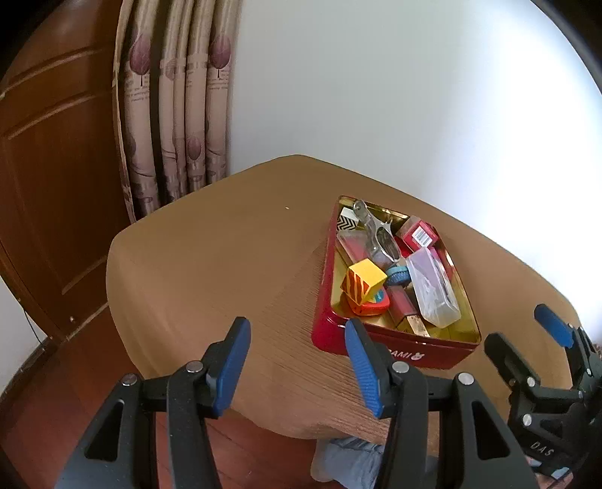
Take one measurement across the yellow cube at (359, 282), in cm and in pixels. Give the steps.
Real size ≈ 4.3 cm
Endpoints: (348, 296), (375, 265)
Size in pixels = √((375 - 348)² + (296 - 265)²) = 41 px
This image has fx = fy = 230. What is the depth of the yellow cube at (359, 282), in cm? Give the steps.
Depth = focal length × real size / size in pixels = 230 × 4.3 / 41 = 24.1 cm
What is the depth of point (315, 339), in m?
0.206
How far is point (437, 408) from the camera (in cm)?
6.1
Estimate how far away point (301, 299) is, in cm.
26.8
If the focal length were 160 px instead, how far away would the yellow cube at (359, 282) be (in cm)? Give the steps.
Depth = focal length × real size / size in pixels = 160 × 4.3 / 41 = 16.8 cm
